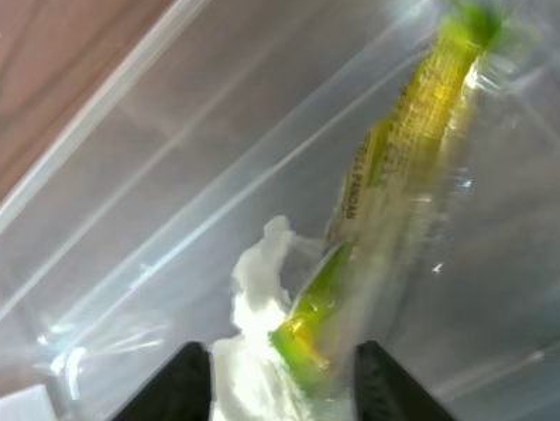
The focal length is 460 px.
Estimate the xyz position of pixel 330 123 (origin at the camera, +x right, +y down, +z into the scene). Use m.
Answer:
(0.022, -0.037, 0.198)

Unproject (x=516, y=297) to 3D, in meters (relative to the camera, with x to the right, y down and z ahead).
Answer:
(0.083, 0.031, 0.162)

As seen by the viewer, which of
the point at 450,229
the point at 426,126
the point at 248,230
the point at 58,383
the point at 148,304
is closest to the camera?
the point at 426,126

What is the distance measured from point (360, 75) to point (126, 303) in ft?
0.566

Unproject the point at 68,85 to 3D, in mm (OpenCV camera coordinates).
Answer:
(-135, -79, 288)

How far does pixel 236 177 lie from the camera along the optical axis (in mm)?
220

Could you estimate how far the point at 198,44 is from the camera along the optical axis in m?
0.236

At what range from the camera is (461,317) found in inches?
6.71

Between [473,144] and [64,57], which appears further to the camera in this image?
[64,57]

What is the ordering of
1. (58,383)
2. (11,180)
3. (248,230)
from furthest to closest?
(11,180) > (58,383) > (248,230)

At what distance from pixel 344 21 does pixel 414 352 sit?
140 millimetres

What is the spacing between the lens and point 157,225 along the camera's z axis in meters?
0.245

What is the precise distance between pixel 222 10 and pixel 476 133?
0.455 ft

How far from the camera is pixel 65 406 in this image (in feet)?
0.881

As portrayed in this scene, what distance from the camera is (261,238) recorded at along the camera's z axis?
0.210 m

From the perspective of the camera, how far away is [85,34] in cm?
28.0

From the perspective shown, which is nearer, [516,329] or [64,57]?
[516,329]

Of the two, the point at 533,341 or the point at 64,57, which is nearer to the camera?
the point at 533,341

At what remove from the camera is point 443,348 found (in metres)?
0.173

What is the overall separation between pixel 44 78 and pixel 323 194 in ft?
0.715

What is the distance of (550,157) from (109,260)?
22.2 centimetres

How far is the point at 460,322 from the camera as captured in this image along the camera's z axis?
17.1 cm
